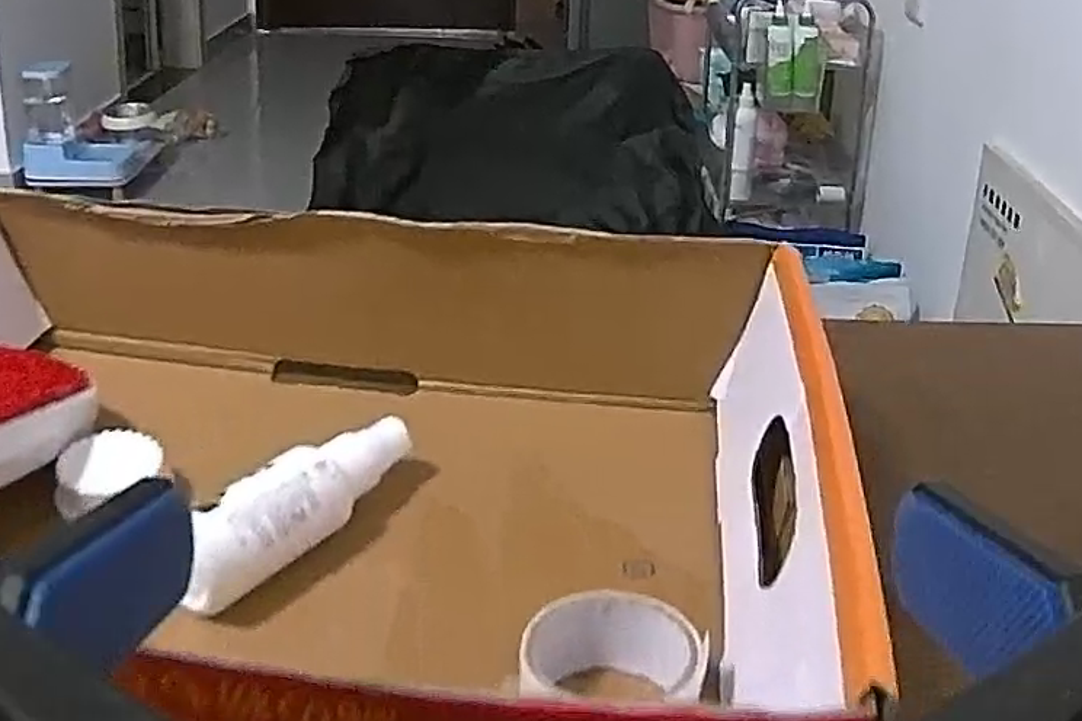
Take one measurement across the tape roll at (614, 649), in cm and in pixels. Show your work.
True span ≈ 4.7 cm
Edges: (519, 643), (706, 647)
Span in the image = √((706 − 519)² + (647 − 643)²) = 187 px
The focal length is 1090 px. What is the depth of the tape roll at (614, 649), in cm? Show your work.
Distance from the camera = focal length × true span ÷ span in the image = 1090 × 4.7 ÷ 187 = 27.4 cm
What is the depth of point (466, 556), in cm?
32.4
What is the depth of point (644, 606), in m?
0.27
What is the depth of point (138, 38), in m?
3.55
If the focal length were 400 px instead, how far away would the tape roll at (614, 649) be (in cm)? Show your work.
Distance from the camera = focal length × true span ÷ span in the image = 400 × 4.7 ÷ 187 = 10.1 cm
